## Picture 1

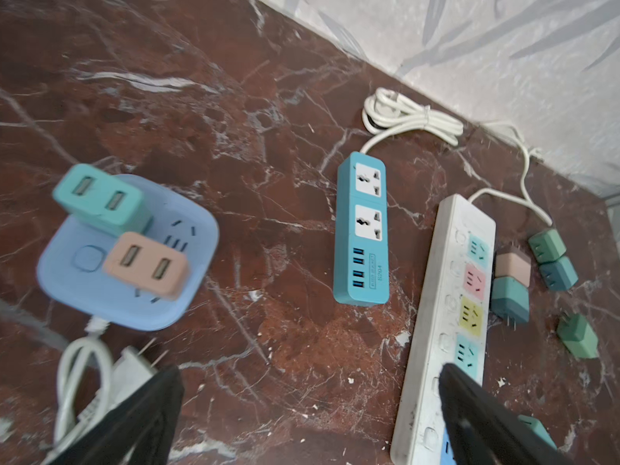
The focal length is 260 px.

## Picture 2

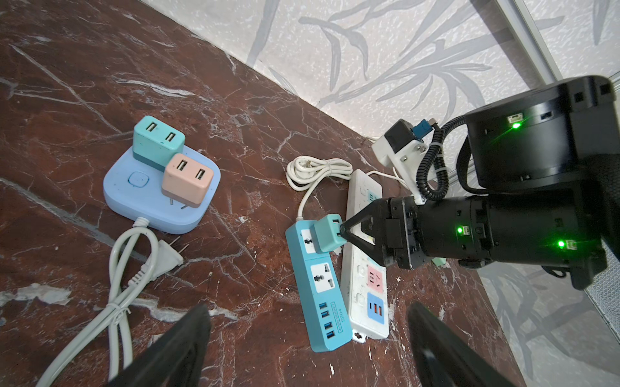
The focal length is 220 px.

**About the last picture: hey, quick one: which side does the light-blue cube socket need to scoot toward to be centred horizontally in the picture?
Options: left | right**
right

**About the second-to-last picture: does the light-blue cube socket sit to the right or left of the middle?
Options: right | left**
right

